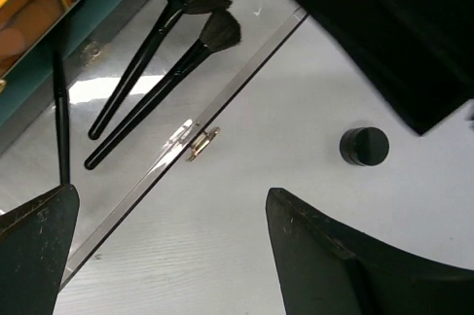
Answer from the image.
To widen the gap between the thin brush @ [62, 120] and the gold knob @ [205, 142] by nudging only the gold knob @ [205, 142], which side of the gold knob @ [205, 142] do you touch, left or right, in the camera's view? left
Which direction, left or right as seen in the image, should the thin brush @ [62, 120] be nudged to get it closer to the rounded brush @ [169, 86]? right
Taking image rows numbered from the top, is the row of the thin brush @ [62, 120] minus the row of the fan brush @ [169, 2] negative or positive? positive
